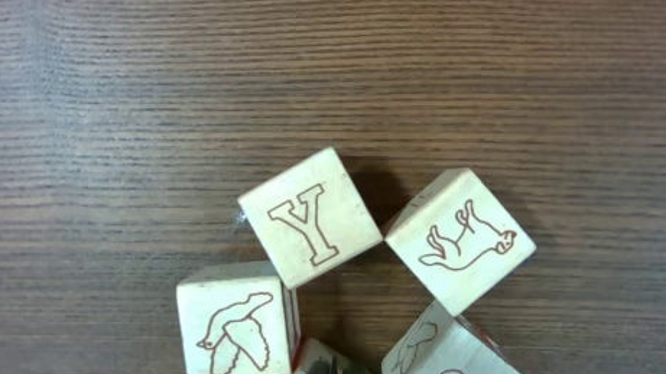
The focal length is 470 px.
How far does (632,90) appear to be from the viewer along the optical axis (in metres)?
0.15

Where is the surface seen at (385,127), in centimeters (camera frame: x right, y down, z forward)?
(1.7, -2.0, 15.8)

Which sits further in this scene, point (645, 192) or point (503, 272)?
point (645, 192)

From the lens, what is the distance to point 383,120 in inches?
6.21

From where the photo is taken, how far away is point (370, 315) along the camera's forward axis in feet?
0.52

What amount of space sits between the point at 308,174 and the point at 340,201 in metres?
0.01

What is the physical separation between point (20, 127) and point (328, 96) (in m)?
0.11

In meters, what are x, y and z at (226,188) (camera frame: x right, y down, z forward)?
(-0.036, 0.001, 0.161)

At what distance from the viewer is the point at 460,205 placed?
126 millimetres

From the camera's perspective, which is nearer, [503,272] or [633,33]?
[503,272]

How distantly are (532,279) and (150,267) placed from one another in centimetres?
13.1

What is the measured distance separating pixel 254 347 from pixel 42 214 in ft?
0.31

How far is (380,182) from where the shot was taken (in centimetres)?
15.8

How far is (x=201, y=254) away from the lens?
0.531 feet

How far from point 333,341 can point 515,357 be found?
0.06 m

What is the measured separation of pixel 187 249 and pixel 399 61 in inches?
3.79

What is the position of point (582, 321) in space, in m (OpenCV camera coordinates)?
(0.085, 0.046, 0.155)

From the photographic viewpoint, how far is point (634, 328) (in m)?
0.15

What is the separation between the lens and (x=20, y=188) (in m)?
0.17

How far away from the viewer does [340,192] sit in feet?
0.42

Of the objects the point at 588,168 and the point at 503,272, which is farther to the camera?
the point at 588,168
